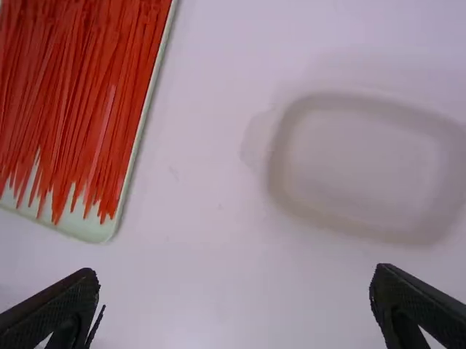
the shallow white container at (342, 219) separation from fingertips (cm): 24.1
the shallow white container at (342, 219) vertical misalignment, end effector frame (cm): 10.1 down
